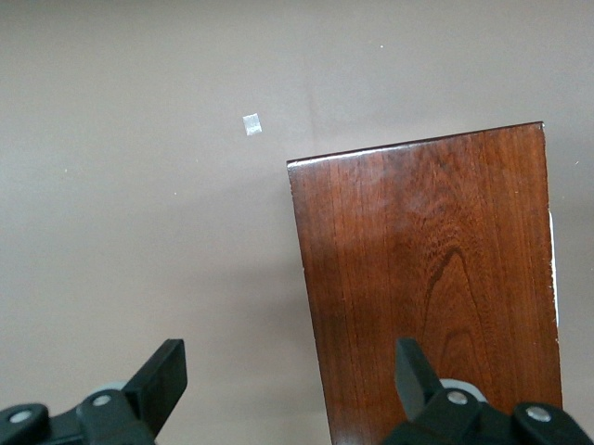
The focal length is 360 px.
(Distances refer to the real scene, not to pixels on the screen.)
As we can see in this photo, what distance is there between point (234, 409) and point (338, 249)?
0.424 meters

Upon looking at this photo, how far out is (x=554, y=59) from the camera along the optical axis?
0.532 meters

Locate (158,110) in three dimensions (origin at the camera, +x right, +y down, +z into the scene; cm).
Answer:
(-22.3, -18.3, 56.5)

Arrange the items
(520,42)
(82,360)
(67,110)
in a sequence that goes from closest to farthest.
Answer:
(520,42) < (67,110) < (82,360)

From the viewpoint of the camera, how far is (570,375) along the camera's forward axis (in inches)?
23.55

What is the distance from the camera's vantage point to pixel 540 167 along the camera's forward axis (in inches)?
13.96

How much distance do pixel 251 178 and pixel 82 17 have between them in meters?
0.358

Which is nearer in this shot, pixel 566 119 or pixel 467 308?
pixel 467 308

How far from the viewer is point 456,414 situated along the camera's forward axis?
0.319 ft

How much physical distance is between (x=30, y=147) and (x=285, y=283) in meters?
0.472

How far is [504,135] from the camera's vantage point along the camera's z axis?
35.2 centimetres

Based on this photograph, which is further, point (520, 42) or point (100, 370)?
point (100, 370)

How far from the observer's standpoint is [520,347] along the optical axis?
0.382 metres

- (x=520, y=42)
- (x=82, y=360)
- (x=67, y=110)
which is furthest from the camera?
(x=82, y=360)

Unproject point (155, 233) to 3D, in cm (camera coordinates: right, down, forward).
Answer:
(-23.9, 1.1, 59.3)

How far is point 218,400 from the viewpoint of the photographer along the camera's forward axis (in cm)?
63.0

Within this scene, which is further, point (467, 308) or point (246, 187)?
point (246, 187)

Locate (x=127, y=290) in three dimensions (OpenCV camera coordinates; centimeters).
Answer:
(-29.3, 10.9, 60.9)

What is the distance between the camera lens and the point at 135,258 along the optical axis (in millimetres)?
600

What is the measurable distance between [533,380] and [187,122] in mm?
571

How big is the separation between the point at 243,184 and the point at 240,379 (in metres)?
0.336

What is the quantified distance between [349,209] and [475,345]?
0.659 feet

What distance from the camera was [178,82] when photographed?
55.7 centimetres
